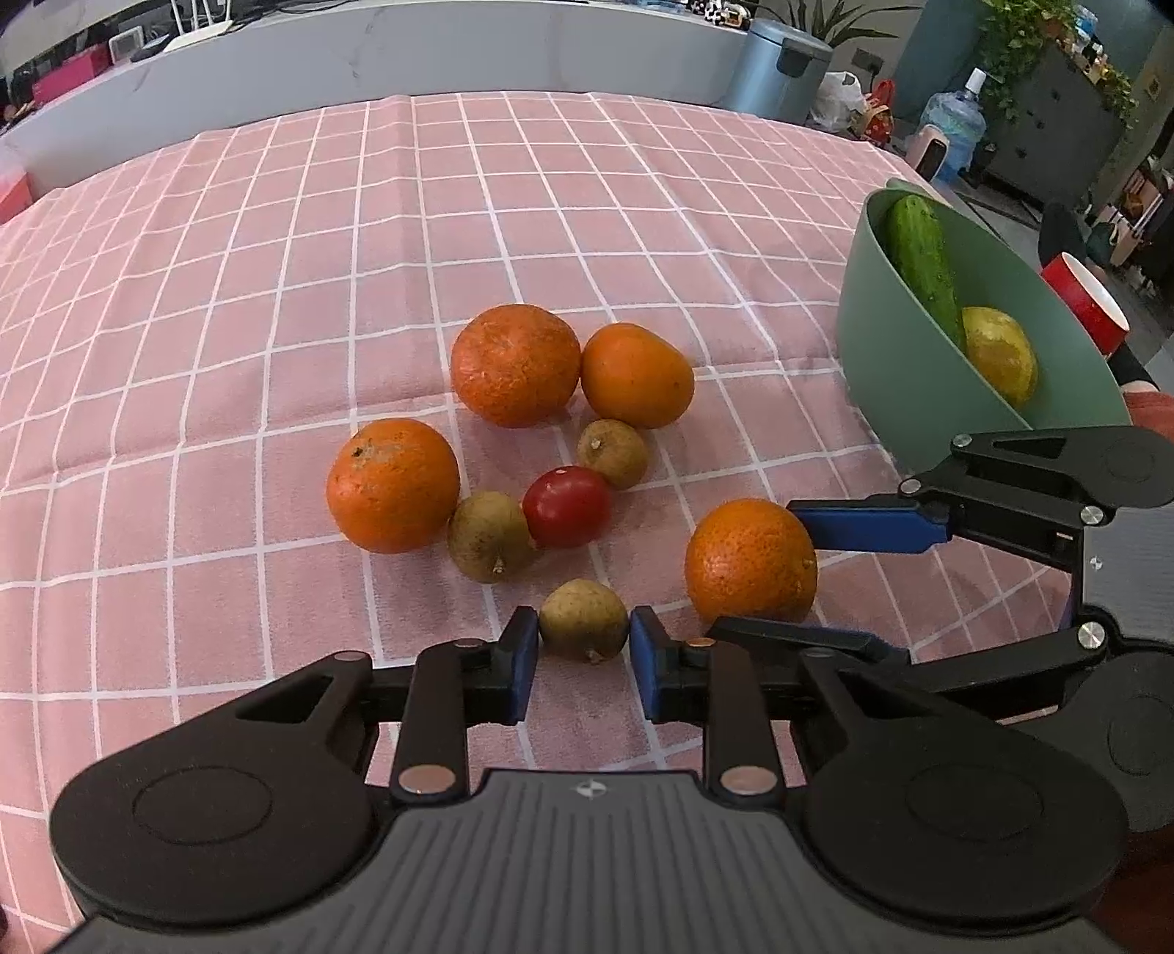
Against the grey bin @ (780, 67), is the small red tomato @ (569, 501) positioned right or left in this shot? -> left
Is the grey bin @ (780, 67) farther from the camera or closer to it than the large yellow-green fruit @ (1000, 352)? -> farther
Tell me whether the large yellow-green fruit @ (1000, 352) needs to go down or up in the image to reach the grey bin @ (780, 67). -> up
